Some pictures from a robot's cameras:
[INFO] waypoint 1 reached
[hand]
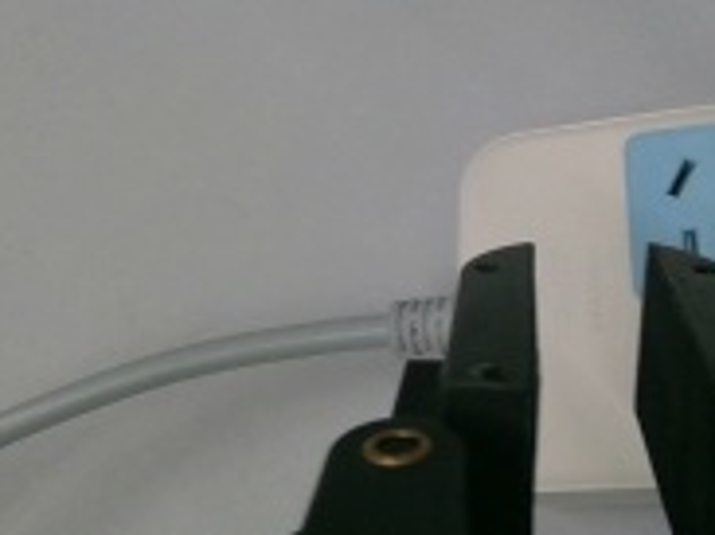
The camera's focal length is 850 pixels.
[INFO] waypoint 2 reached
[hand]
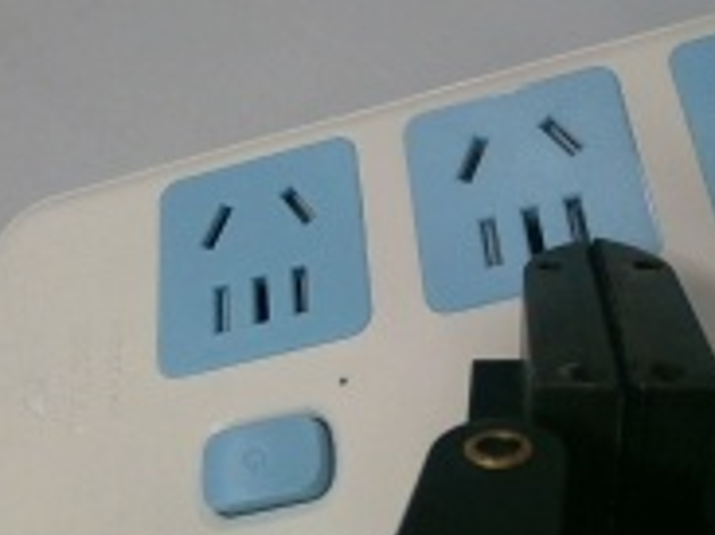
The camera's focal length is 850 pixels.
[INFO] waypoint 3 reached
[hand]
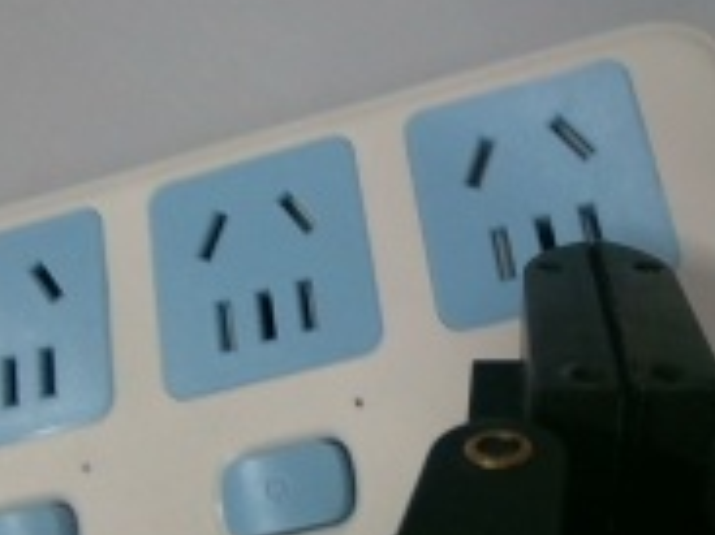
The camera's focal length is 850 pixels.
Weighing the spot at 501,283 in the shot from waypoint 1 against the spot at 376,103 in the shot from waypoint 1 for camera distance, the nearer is the spot at 501,283 in the shot from waypoint 1.
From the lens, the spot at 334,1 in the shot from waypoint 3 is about 7in away.
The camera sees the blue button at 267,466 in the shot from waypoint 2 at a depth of 5in.
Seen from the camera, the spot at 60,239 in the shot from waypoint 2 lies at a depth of 6in.
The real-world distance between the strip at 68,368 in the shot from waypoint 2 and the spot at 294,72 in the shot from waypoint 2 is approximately 3in.
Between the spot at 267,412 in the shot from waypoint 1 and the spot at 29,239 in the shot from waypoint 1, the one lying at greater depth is the spot at 29,239 in the shot from waypoint 1.
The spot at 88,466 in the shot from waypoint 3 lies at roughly 5in from the camera.
